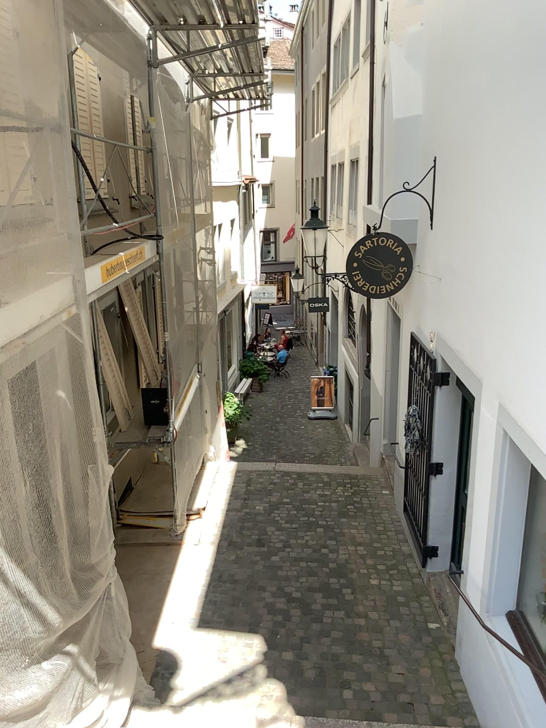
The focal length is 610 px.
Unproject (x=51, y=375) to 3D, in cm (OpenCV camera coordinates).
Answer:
(-108, 7, 293)

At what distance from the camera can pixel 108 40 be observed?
4.23m

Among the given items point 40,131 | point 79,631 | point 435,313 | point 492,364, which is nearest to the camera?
point 40,131

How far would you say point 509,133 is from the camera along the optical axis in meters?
3.23

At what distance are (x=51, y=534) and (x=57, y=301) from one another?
112 cm

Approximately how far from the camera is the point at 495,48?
348 cm

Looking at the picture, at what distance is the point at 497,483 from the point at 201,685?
2.53m

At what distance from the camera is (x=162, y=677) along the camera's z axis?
4.37 metres

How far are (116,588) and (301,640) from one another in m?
1.64

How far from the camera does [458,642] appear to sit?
436 centimetres

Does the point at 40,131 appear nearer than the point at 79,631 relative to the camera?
Yes

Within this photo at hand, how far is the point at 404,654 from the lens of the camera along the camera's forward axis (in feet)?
15.3

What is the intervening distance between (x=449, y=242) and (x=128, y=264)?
7.99ft

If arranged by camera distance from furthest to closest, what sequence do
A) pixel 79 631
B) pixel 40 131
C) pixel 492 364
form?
pixel 492 364 → pixel 79 631 → pixel 40 131

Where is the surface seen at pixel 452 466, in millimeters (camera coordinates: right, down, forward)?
(1346, 790, 4582)

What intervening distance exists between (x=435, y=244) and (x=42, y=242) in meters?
3.18

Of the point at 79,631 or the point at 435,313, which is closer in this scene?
the point at 79,631

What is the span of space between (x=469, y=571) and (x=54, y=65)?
157 inches

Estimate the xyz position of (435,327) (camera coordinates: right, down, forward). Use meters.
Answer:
(1.30, -0.28, 4.91)

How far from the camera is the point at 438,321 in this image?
4.83 meters

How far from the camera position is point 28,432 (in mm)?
2619

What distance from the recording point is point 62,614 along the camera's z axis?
301 cm
